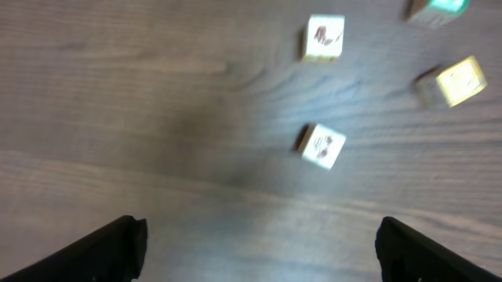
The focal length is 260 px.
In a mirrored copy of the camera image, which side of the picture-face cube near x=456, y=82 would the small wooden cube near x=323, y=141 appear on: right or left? right
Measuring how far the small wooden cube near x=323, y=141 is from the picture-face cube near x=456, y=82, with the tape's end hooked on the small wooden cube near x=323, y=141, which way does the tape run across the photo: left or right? right
